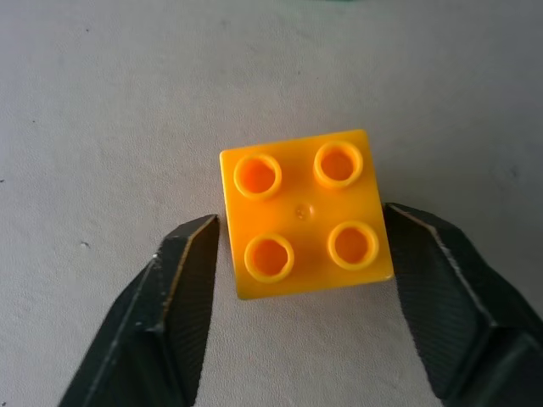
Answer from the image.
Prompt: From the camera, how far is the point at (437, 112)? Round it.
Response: 10 centimetres

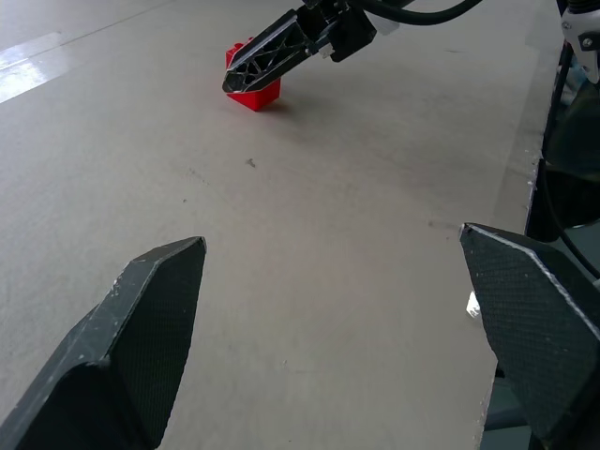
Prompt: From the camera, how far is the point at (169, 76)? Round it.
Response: 29 centimetres

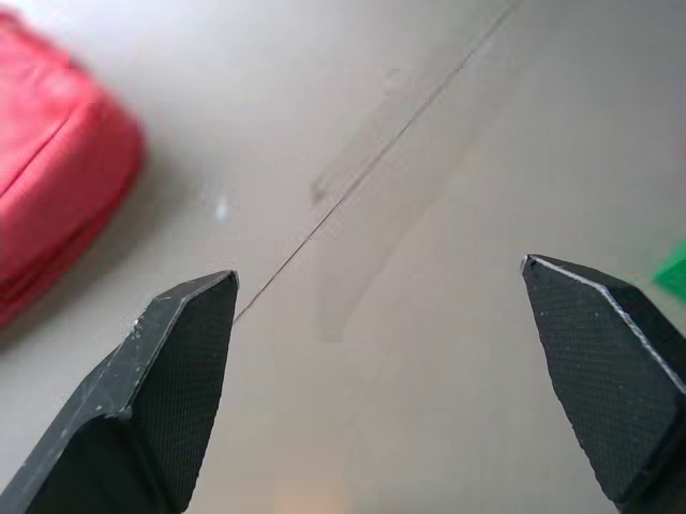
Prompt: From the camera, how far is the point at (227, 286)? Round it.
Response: 9 centimetres

